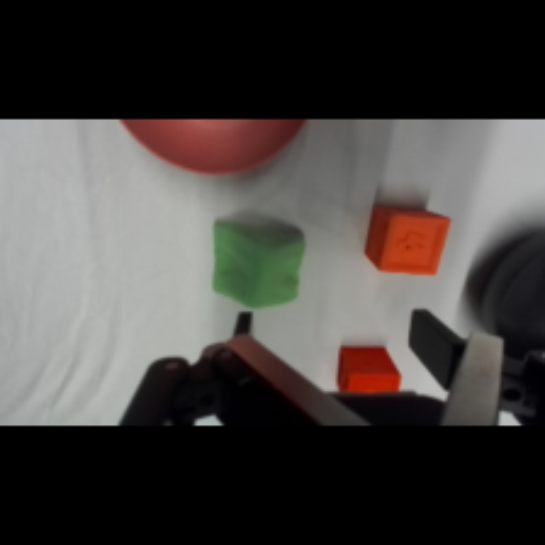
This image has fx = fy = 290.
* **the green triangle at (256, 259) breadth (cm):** 9
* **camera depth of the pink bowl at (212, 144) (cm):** 28
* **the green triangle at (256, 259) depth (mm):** 279
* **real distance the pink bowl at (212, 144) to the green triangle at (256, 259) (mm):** 115
